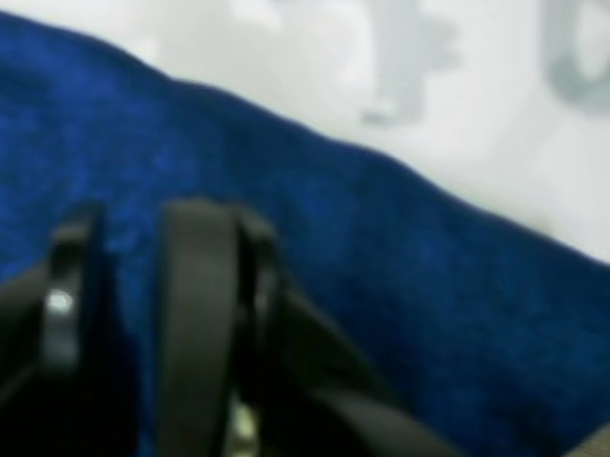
Tell me which of the point at (406, 87) and the point at (521, 441) is more distant from the lens. Answer: point at (406, 87)
The point at (521, 161): more than 0.3m from the lens or not? Answer: no
what is distance of the point at (529, 54) to the camera
Measure in m. Answer: 0.218
How far away does the point at (247, 10) sit from the point where this was shot? Measure in m. Answer: 0.203
Q: distance between the point at (450, 109) and the point at (529, 54)? Measure in m. Answer: 0.029
How far is the point at (450, 109) from where the picture was taken? Measure in m. Answer: 0.207
what depth is the point at (329, 399) at
Measure in m. Answer: 0.083
Say how far the point at (247, 10) is from the point at (406, 87). Measure in m. Answer: 0.046
